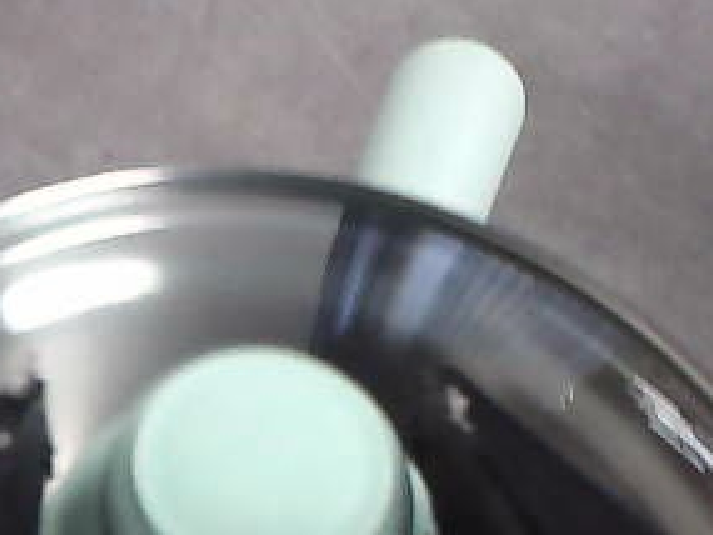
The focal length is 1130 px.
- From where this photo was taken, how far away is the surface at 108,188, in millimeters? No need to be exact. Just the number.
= 188
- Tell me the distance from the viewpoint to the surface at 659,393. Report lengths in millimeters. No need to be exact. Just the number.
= 170
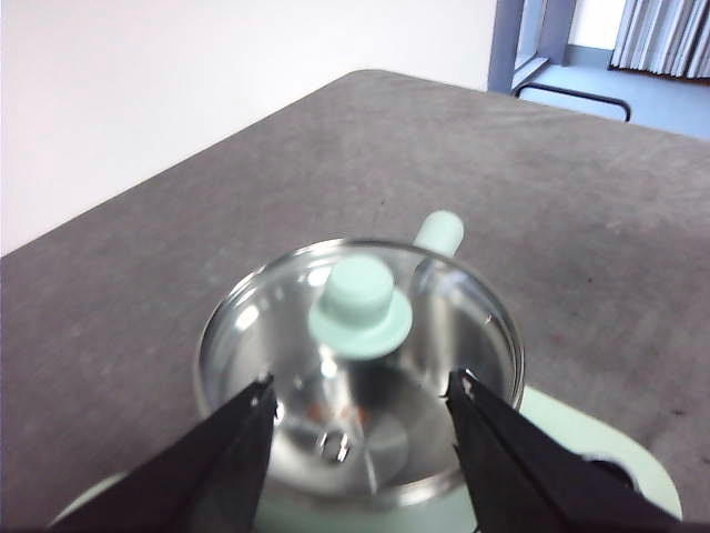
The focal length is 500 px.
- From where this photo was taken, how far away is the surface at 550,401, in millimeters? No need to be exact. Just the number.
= 326
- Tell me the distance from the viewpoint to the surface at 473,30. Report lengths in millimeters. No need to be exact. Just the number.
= 1317
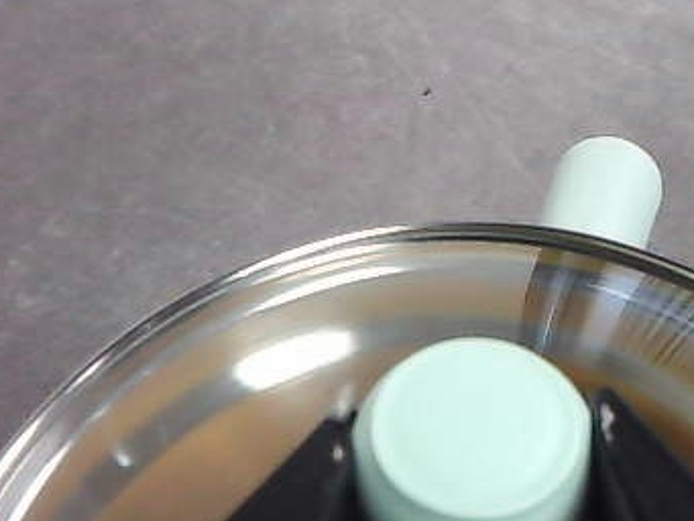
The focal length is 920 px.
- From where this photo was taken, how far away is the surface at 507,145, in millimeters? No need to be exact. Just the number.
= 447
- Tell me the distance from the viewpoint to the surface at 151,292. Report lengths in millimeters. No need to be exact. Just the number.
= 400
